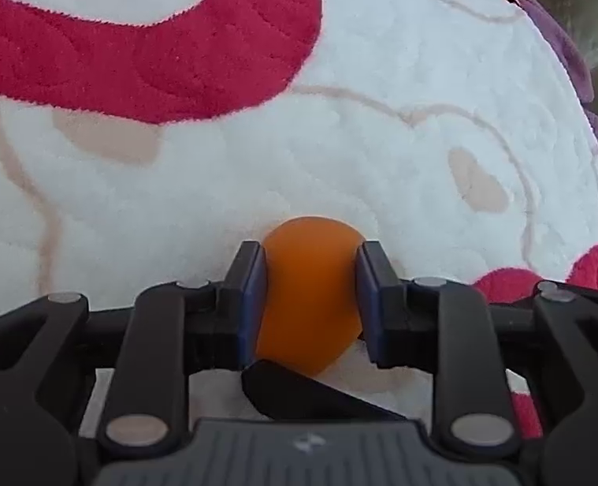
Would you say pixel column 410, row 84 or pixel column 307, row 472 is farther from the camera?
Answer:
pixel column 410, row 84
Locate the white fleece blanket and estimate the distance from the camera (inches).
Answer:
column 143, row 188, 6.6 in
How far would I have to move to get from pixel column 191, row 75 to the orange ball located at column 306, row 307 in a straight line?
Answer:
3.5 in
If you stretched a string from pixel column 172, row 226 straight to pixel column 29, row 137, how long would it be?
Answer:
1.9 in
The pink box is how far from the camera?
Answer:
not found
